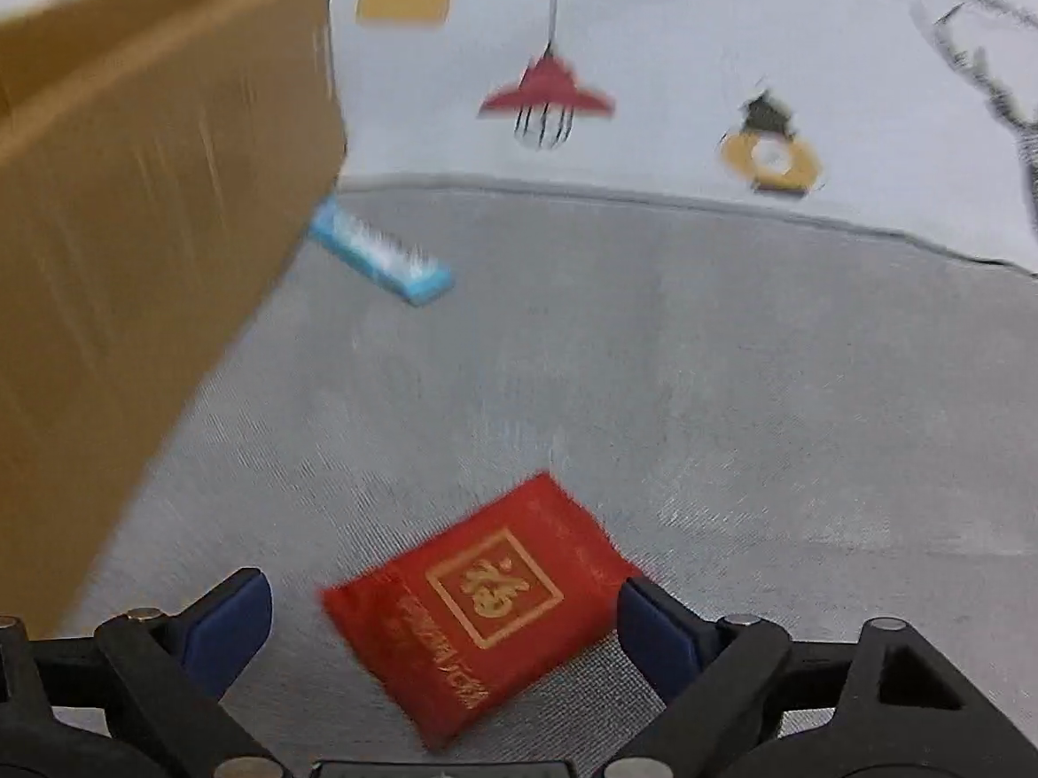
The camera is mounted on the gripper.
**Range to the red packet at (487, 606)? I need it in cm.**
Roughly 16.6 cm.

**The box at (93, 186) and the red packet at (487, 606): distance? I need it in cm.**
Roughly 16.0 cm.

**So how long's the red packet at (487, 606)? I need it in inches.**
Roughly 2.9 in.

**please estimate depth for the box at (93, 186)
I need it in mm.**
Roughly 161 mm.

